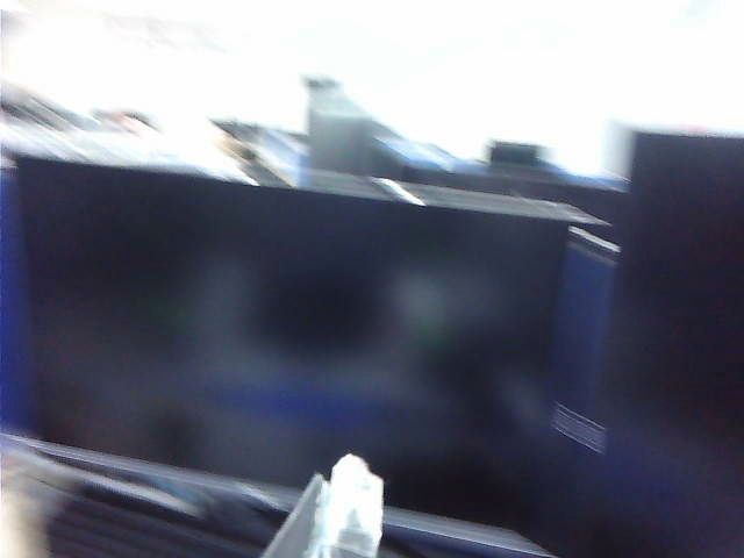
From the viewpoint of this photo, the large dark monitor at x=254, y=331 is 56.3 cm away.
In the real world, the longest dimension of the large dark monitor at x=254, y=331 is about 56.1 cm.
